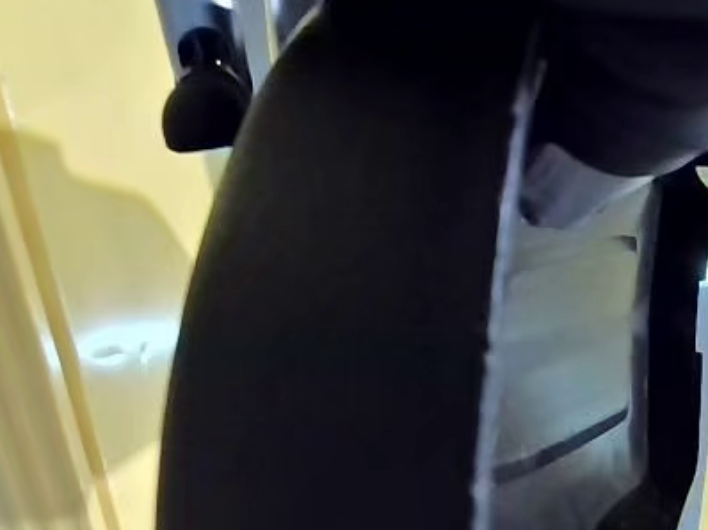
If you stretched a string from the spot at pixel (x=561, y=171) straight to the spot at pixel (x=244, y=217), how long would it be in cm? Just the number.
4.1

Between the spot at pixel (x=13, y=449) and the spot at pixel (x=221, y=189), which is at greater depth?
spot at pixel (x=13, y=449)

Find out if the spot at pixel (x=429, y=260) is farther than 3 centimeters from the camera
Yep

Roughly how far is the spot at pixel (x=221, y=189) from the spot at pixel (x=11, y=415) in the actual scene in cm? Just the number.
16.8

